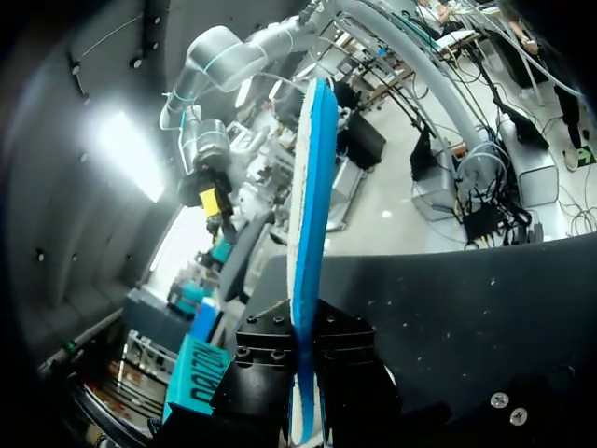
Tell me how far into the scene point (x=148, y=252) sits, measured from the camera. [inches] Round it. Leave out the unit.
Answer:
162
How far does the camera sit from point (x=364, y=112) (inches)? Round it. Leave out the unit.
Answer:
134
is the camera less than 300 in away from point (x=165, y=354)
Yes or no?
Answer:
Yes.
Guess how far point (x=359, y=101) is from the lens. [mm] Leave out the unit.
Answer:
3074
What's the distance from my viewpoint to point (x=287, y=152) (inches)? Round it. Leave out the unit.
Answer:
79
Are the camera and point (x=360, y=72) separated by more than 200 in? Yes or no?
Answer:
No.
